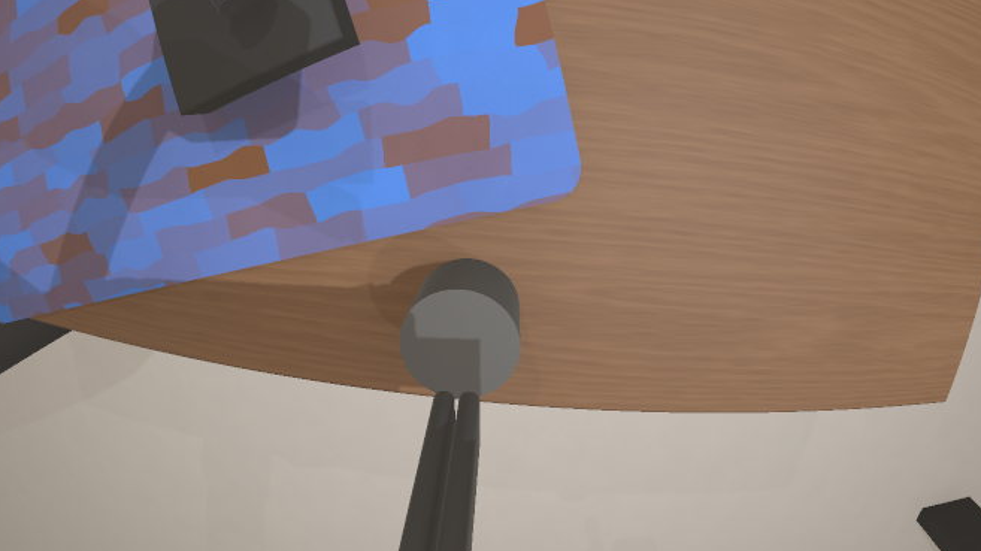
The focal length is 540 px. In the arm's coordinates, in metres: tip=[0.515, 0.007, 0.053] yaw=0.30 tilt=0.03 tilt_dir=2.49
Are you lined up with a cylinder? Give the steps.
Cylinder: at (463, 329)
Going straight down, the gripper lands at: (475, 320)
Error right in the image ≈ -0.004 m
Error up in the image ≈ -0.003 m
Image right, in the arm's axes = (cos(yaw), sin(yaw)) = (cos(0.30), sin(0.30)) = (0.955, 0.296)
Image up, in the arm's axes = (-sin(yaw), cos(yaw)) = (-0.296, 0.955)
Move = error right × image right + error up × image up = -0.004 × (0.955, 0.296) + (-0.003) × (-0.296, 0.955) = (-0.003, -0.004) m
Target = tip + move = (0.515, 0.007) + (-0.003, -0.004) = (0.512, 0.003) m
Length of the move = √((-0.003)² + (-0.004)²) = 0.005 m
Lined up (within 0.02 m)? 0.005 < 0.02, so yes
